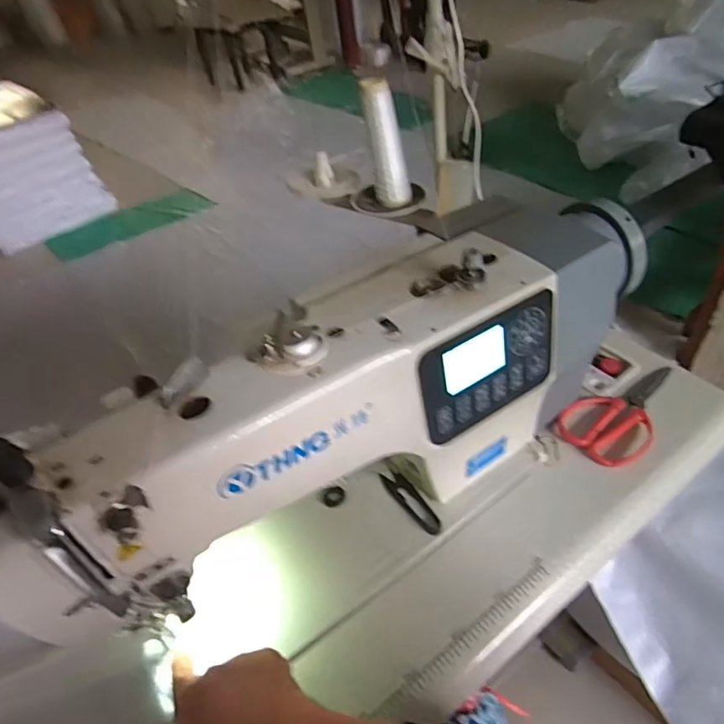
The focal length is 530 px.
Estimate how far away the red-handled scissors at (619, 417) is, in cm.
62.6
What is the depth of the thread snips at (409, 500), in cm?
55.4
